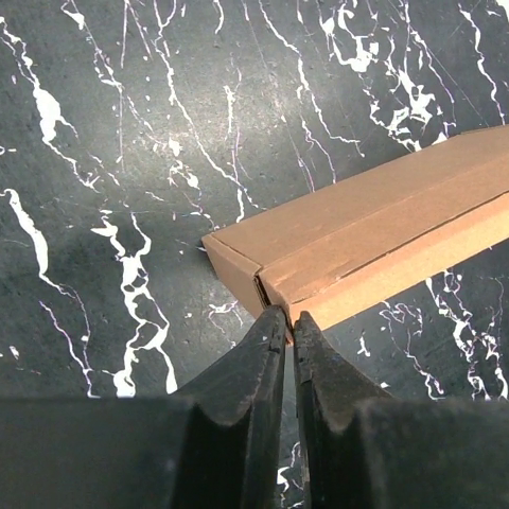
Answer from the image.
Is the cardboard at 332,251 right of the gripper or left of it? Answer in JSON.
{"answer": "right"}
